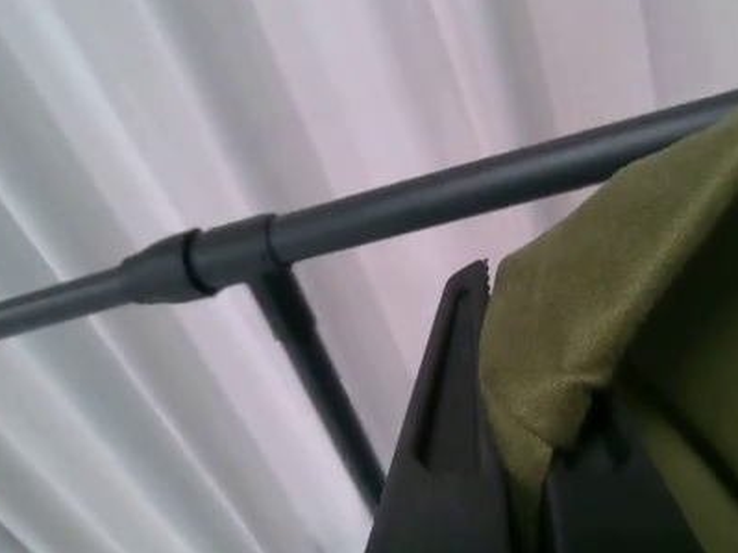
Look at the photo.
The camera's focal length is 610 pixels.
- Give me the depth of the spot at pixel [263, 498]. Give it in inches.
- 56.4 inches from the camera.
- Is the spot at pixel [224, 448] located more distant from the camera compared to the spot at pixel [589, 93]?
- Yes.
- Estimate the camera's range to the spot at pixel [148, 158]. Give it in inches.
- Depth: 41.5 inches.
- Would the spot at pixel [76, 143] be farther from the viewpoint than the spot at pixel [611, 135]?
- Yes.
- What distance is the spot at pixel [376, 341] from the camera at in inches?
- 46.0 inches, roughly.
